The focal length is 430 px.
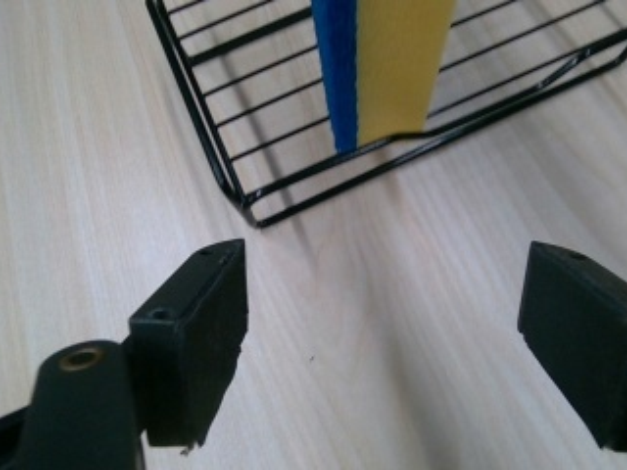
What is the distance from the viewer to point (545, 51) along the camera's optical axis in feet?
0.690

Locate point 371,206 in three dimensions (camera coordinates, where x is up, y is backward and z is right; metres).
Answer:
(0.013, -0.196, 0.027)

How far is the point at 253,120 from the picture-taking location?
220 mm

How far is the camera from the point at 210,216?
0.206 m

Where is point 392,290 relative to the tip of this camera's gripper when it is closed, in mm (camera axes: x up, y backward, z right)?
(-18, -71, 18)

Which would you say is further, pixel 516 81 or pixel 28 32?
pixel 28 32

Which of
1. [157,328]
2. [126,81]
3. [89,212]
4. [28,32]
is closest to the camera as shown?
[157,328]

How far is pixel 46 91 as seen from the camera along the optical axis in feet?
0.814

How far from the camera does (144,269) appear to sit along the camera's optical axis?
0.664 ft

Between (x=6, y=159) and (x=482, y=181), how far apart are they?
0.245m

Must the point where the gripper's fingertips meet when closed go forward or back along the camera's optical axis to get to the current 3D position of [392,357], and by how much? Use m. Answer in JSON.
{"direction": "forward", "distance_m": 0.062}

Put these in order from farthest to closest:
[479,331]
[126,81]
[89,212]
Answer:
[126,81] > [89,212] > [479,331]

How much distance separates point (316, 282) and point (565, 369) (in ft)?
0.387

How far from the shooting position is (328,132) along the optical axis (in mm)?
212

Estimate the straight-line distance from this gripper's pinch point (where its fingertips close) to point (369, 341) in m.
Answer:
0.076

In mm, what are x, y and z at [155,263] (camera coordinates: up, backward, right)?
(-13, -203, -73)

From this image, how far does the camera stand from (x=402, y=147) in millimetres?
204

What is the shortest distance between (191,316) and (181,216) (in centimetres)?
14.6

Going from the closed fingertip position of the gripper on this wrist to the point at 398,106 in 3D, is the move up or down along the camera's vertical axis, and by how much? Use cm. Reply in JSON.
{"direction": "up", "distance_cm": 4.8}

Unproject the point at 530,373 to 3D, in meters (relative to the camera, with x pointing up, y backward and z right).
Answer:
(-0.055, -0.164, 0.086)

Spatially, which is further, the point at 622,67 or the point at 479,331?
the point at 622,67

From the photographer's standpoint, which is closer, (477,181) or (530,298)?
(530,298)

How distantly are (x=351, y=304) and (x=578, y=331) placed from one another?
112 mm

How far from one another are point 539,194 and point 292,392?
0.455 ft

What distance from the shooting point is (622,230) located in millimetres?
176

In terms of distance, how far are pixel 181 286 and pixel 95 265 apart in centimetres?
15.1

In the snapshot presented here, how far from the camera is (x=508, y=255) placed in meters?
0.179
